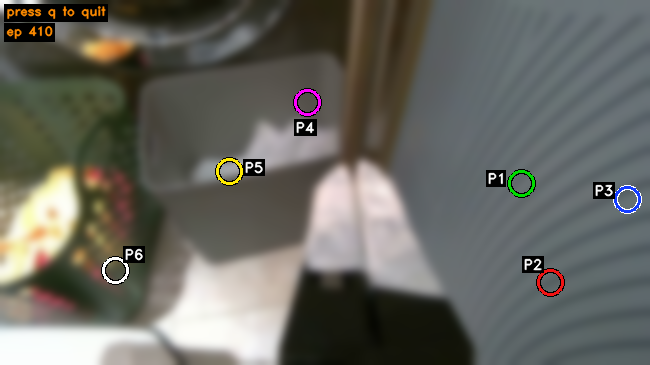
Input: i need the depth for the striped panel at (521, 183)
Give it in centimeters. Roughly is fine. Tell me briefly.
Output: Looks like 21 cm.
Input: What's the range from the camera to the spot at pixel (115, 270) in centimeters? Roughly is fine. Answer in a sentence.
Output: It's about 59 cm away.
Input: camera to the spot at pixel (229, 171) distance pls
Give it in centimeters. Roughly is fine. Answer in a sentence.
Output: That's 79 cm.
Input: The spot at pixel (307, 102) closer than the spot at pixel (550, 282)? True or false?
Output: False.
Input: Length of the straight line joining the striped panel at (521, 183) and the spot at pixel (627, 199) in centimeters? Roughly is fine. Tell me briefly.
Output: 7 cm or so.
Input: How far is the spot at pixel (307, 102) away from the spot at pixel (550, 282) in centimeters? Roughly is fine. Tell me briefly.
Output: Roughly 65 cm in a straight line.
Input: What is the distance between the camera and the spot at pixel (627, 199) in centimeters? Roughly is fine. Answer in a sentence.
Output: I'd estimate 14 cm.
